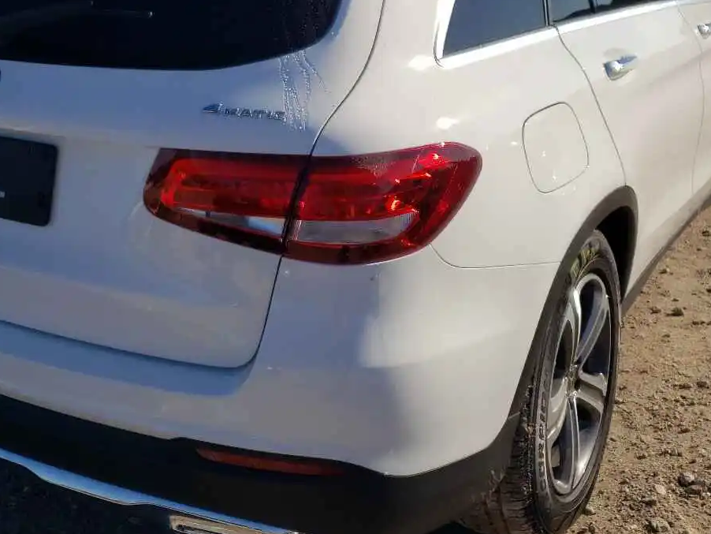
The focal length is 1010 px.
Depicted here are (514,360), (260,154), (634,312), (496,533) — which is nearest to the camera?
(260,154)

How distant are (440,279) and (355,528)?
551 millimetres

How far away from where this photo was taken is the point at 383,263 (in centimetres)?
202

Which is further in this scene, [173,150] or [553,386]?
[553,386]

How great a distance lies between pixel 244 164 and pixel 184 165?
0.13 m

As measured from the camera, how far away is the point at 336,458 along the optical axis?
2088 mm

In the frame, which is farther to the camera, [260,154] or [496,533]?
[496,533]

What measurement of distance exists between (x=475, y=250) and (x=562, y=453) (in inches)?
40.7

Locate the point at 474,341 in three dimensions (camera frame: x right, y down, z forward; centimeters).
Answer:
(26, 16, 221)

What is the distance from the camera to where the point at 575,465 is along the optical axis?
2.98 metres

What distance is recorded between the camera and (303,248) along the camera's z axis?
6.58 ft

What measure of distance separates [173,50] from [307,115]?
0.37 m

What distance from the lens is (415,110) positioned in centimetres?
211

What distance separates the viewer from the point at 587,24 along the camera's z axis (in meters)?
3.02

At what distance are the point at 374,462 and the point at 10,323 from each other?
895 millimetres

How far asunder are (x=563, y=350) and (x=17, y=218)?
1.52m

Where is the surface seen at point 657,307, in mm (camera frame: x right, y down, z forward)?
(1367, 179, 4600)

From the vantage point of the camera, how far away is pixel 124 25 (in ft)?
7.34

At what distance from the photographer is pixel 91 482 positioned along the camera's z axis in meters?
2.27

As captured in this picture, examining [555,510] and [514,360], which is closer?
[514,360]

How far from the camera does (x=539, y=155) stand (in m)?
2.45

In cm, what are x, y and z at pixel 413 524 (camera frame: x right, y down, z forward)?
(12, 55, 222)

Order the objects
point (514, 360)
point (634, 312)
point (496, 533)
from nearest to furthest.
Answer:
point (514, 360) → point (496, 533) → point (634, 312)
